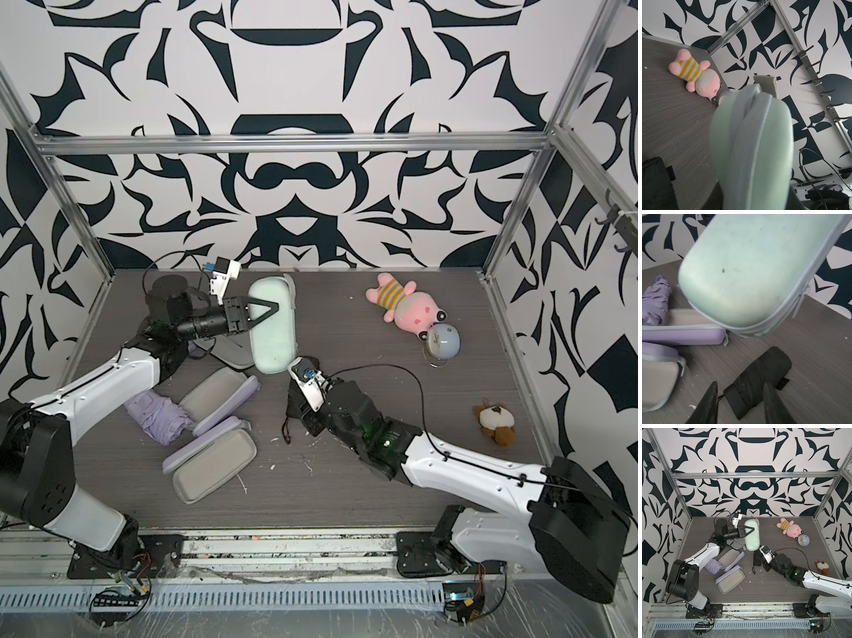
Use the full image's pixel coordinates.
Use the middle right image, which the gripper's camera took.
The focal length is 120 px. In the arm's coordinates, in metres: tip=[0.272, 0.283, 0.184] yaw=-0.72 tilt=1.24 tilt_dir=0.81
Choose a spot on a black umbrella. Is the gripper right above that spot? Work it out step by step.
Black umbrella: pixel (757, 378)
Where the gripper would land: (736, 415)
Offset right in the image ≈ 0.038 m
Offset up in the image ≈ 0.056 m
Image right, in the arm's axes = (cos(yaw), sin(yaw)) = (cos(-0.72), sin(-0.72)) = (0.752, -0.659)
Image up, in the arm's axes = (-sin(yaw), cos(yaw)) = (0.659, 0.752)
Move = offset right × image right + offset up × image up = 0.038 × (0.752, -0.659) + 0.056 × (0.659, 0.752) = (0.065, 0.017) m
Target = tip + move = (0.272, 0.283) + (0.065, 0.017) = (0.337, 0.300) m
Length of the move = √(0.065² + 0.017²) = 0.067 m
Lined up (within 0.02 m)? 0.067 ≥ 0.02, so no
